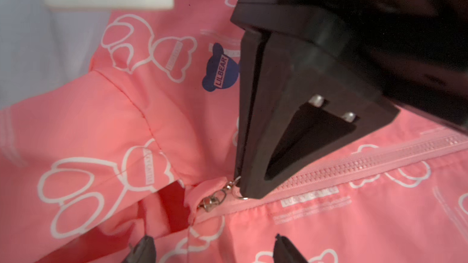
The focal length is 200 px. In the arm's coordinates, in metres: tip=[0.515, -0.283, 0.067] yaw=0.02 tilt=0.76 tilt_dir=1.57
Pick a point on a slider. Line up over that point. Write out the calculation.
Slider: at (208, 203)
Where the gripper would land: (219, 236)
Gap right in the picture ≈ -0.007 m
Gap up in the picture ≈ 0.018 m
Picture right, in the arm's axes = (cos(yaw), sin(yaw)) = (cos(0.02), sin(0.02)) = (1.000, 0.020)
Picture up, in the arm's axes = (-sin(yaw), cos(yaw)) = (-0.020, 1.000)
Move = gap right × picture right + gap up × picture up = -0.007 × (1.000, 0.020) + 0.018 × (-0.020, 1.000) = (-0.007, 0.018) m
Goal = tip + move = (0.515, -0.283) + (-0.007, 0.018) = (0.508, -0.265) m
Distance to move = √((-0.007)² + 0.018²) = 0.019 m
Lined up to begin with (within 0.02 m)? 0.019 < 0.02, so yes
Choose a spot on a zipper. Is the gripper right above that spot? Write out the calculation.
Zipper: at (371, 158)
Where the gripper would land: (219, 236)
Gap right in the picture ≈ 0.108 m
Gap up in the picture ≈ 0.046 m
Picture right, in the arm's axes = (cos(yaw), sin(yaw)) = (cos(0.02), sin(0.02)) = (1.000, 0.020)
Picture up, in the arm's axes = (-sin(yaw), cos(yaw)) = (-0.020, 1.000)
Move = gap right × picture right + gap up × picture up = 0.108 × (1.000, 0.020) + 0.046 × (-0.020, 1.000) = (0.107, 0.048) m
Goal = tip + move = (0.515, -0.283) + (0.107, 0.048) = (0.622, -0.235) m
Distance to move = √(0.107² + 0.048²) = 0.117 m
Lined up (within 0.02 m)? 0.117 ≥ 0.02, so no
